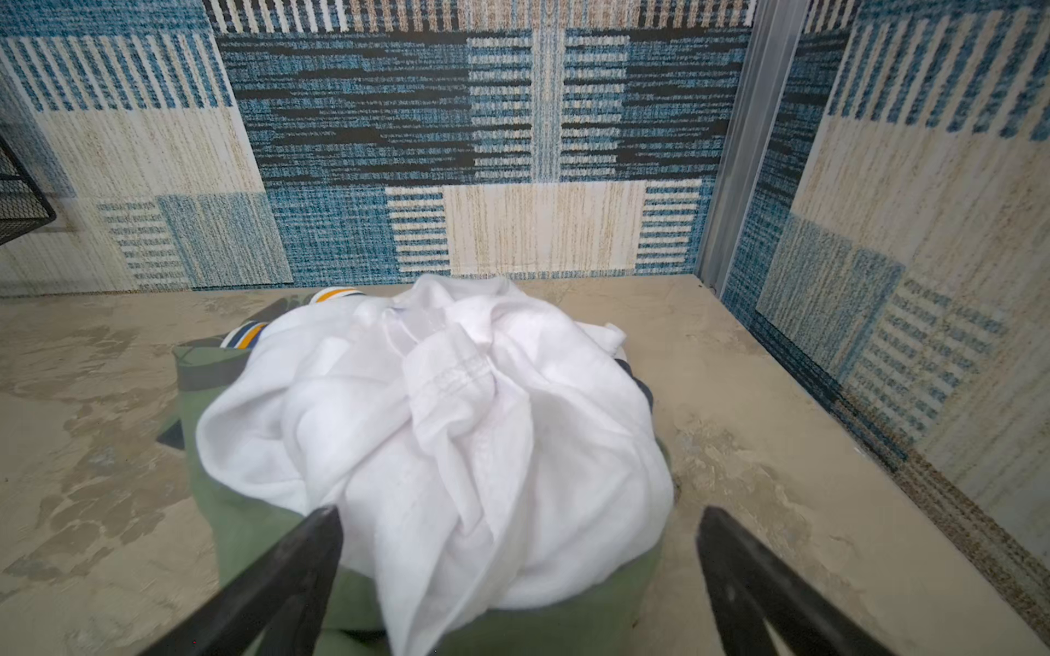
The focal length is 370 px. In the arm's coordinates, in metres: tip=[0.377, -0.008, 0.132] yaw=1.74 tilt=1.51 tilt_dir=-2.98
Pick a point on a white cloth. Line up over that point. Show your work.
White cloth: at (439, 408)
Spot straight below the gripper: (515, 535)
Error right in the image ≈ -0.022 m
Error up in the image ≈ 0.028 m
Image right, in the arm's axes = (cos(yaw), sin(yaw)) = (cos(1.74), sin(1.74)) = (-0.168, 0.986)
Image up, in the arm's axes = (-sin(yaw), cos(yaw)) = (-0.986, -0.168)
Move = error right * image right + error up * image up = -0.022 * (-0.168, 0.986) + 0.028 * (-0.986, -0.168) = (-0.024, -0.026) m
Target = tip + move = (0.377, -0.008) + (-0.024, -0.026) = (0.353, -0.034) m
Length of the move = sqrt((-0.024)^2 + (-0.026)^2) = 0.035 m
Lined up before moving (within 0.02 m)? 0.035 >= 0.02, so no
